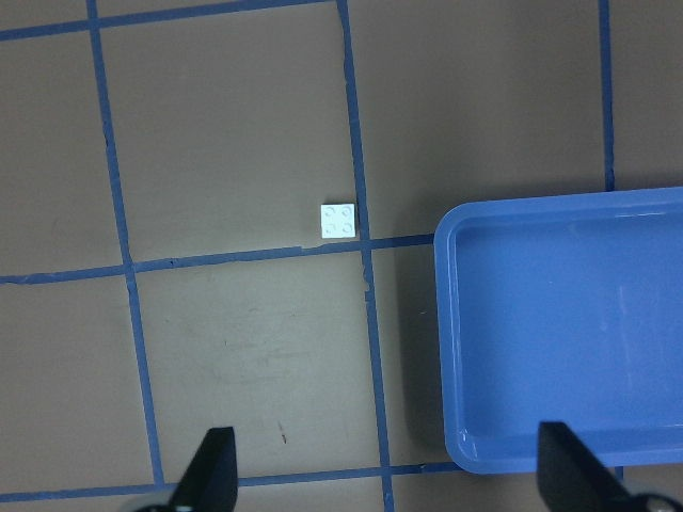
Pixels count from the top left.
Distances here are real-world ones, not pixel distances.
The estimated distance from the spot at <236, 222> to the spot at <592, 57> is 15 inches.
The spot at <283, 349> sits 20 inches from the camera.
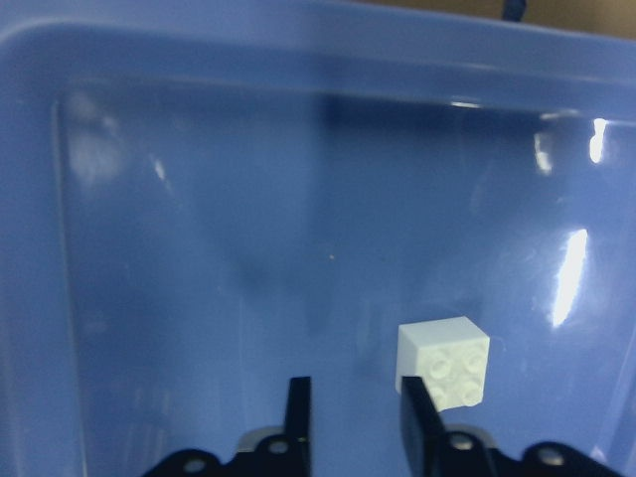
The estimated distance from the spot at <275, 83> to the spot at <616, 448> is 11 inches.
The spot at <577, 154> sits 8 inches from the camera.
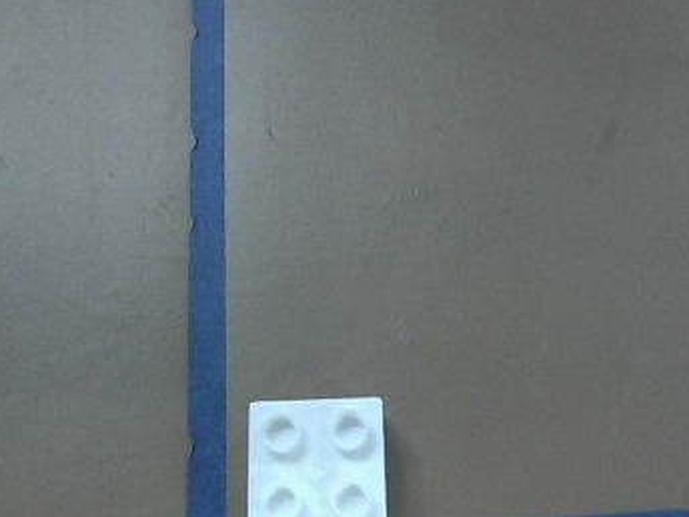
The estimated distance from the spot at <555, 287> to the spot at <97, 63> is 6 inches.
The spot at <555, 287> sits 10 inches from the camera.
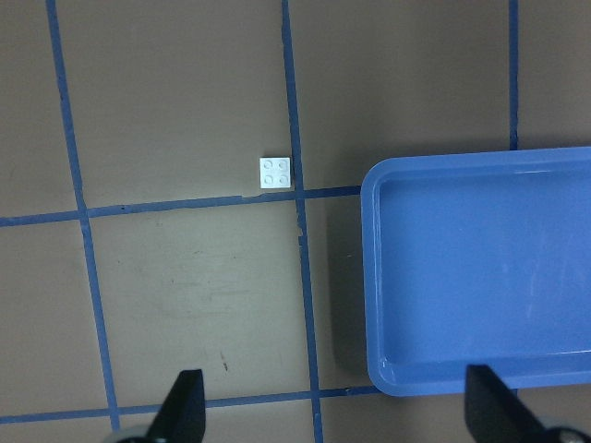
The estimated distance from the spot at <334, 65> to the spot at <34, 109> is 13 inches.
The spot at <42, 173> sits 18 inches from the camera.
